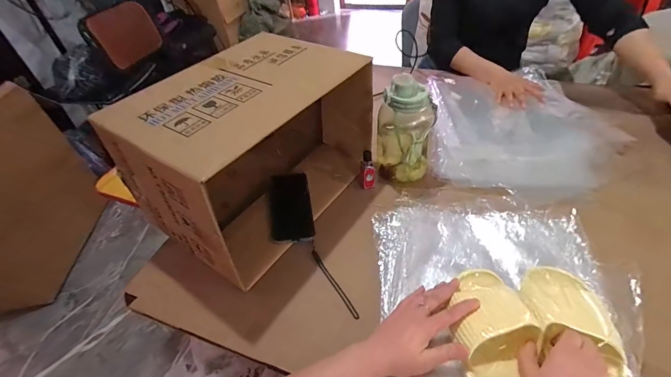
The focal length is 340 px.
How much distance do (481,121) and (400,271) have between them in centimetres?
45.4

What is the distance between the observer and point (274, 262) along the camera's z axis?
0.595m

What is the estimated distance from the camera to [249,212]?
0.652 meters

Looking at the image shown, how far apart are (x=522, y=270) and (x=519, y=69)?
27.36 inches

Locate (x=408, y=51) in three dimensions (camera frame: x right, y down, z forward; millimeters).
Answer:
(315, -594, 1465)

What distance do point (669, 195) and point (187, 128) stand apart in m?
0.840

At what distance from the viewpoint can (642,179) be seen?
2.186ft

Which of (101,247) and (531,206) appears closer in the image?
(531,206)

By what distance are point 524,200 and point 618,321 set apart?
0.243 m

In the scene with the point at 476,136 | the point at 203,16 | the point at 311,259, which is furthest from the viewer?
the point at 203,16

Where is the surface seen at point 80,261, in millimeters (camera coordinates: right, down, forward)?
(-1218, 350, 1618)

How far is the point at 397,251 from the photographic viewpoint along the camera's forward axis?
578 millimetres

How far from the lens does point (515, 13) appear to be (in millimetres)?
989

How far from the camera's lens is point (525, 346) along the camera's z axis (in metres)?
0.432

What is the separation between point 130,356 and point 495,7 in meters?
1.690

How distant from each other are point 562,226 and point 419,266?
10.02 inches

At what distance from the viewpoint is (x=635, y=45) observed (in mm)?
791

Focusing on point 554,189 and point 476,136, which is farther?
point 476,136

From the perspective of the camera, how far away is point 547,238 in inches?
22.34

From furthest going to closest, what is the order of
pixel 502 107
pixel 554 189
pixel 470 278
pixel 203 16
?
pixel 203 16 > pixel 502 107 > pixel 554 189 > pixel 470 278

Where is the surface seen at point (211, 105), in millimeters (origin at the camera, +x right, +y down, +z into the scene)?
(-186, -124, 508)

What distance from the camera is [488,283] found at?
0.506 metres

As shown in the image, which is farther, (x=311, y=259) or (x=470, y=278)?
(x=311, y=259)
